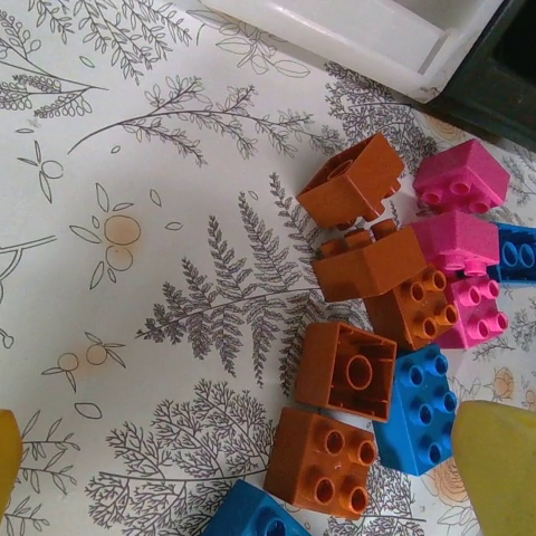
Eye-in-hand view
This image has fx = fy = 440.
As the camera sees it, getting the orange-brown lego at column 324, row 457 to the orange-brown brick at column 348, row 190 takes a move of 0.5 in to the right, 3.8 in up and 0.6 in forward.
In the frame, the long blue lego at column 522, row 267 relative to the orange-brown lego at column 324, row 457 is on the right.
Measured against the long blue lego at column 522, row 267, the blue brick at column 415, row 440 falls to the left in the image.
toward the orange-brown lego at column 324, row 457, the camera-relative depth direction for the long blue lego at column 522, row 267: closer
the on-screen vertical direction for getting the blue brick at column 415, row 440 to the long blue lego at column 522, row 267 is up
